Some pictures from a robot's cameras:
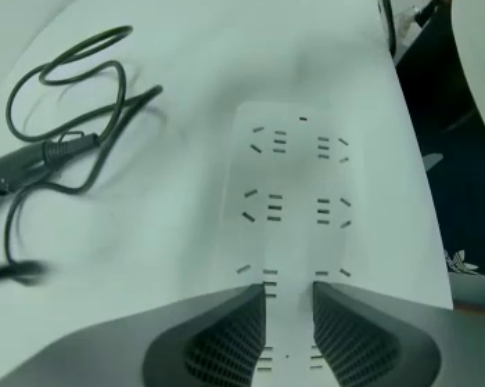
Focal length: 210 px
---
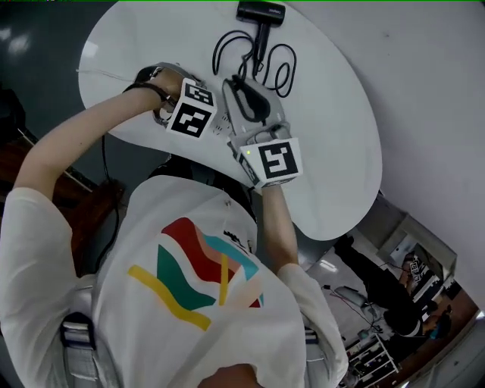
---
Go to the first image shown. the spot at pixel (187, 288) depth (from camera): 5.3 in
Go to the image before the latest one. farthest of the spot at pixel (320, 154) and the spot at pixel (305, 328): The spot at pixel (320, 154)
